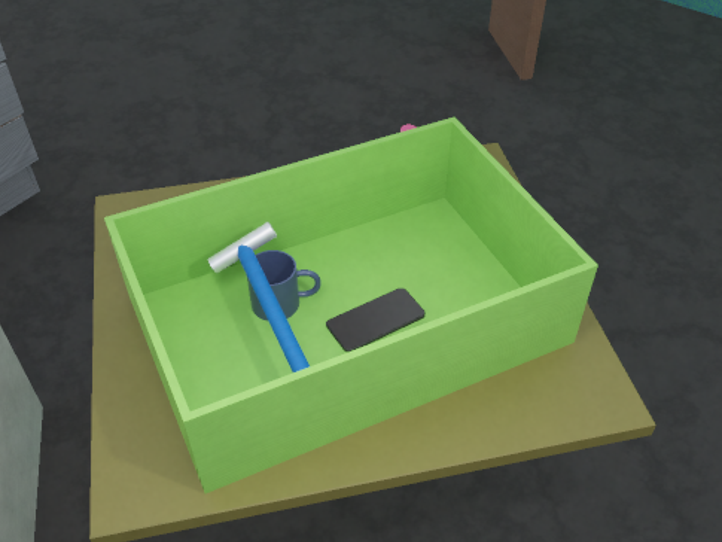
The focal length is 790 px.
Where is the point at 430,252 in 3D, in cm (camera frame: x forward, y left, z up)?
(136.0, -12.1, 3.2)

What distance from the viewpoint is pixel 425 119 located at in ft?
8.87

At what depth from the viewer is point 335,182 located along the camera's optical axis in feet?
4.32

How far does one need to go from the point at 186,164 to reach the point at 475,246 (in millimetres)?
1415

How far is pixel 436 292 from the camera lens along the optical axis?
1.29 m

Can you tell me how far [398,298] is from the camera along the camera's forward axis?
127.3 centimetres

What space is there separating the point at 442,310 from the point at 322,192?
28.2 cm

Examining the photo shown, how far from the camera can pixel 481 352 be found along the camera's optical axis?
1116 millimetres

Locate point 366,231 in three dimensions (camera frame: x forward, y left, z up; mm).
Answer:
(1398, -11, 70)

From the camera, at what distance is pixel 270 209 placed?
1292 millimetres

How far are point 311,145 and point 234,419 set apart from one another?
174.7 centimetres

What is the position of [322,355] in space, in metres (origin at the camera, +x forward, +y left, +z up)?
(1.201, 0.059, -0.129)

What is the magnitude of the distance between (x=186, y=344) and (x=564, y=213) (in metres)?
1.47

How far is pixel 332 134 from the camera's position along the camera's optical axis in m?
2.64

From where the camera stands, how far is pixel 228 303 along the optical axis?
127.8 cm

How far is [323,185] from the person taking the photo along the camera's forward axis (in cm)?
130.9
